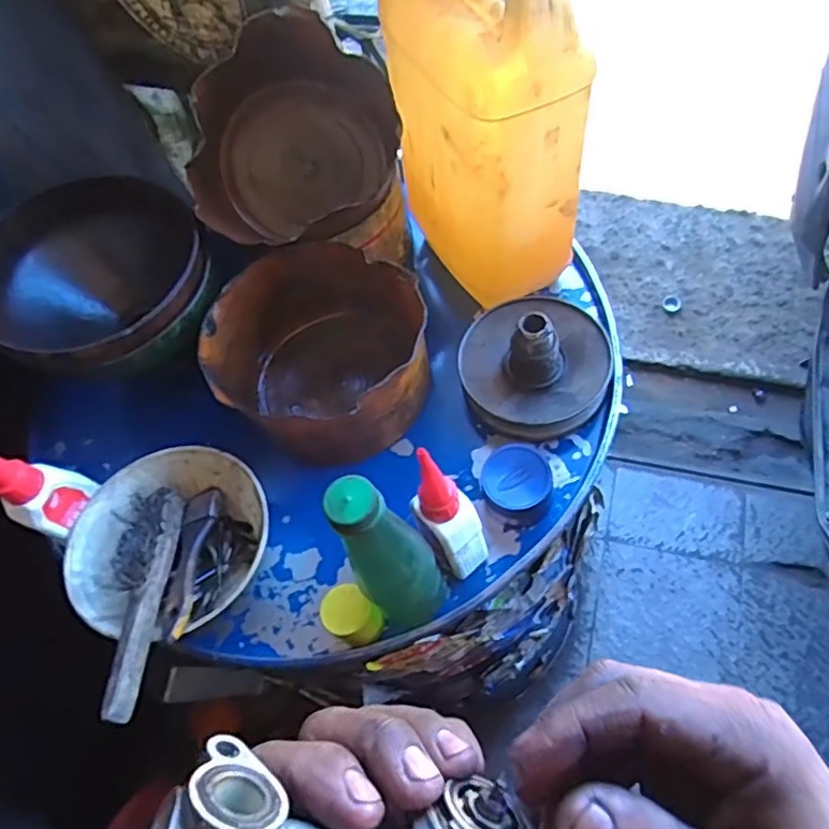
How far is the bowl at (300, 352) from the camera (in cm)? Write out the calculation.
Edge pixels: (198, 355), (428, 355)
Physical span across the view ≈ 21.5 cm
Span in the image = 428 − 198 = 230 px
Focal length ≈ 640 px
Depth = focal length × physical span ÷ span in the image = 640 × 21.5 ÷ 230 = 59.8 cm
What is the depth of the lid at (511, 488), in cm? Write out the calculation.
Edge pixels: (518, 443), (518, 524)
Physical span across the view ≈ 7.0 cm
Span in the image = 524 − 443 = 81 px
Depth = focal length × physical span ÷ span in the image = 640 × 7.0 ÷ 81 = 55.3 cm
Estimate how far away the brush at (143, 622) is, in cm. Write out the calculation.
Edge pixels: (180, 495), (111, 723)
Physical span across the view ≈ 17.9 cm
Span in the image = √((180 − 111)² + (723 − 495)²) = 238 px
Depth = focal length × physical span ÷ span in the image = 640 × 17.9 ÷ 238 = 48.1 cm
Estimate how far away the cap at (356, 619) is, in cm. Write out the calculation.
Edge pixels: (328, 590), (377, 640)
Physical span across the view ≈ 5.4 cm
Span in the image = √((377 − 328)² + (640 − 590)²) = 70 px
Depth = focal length × physical span ÷ span in the image = 640 × 5.4 ÷ 70 = 49.4 cm
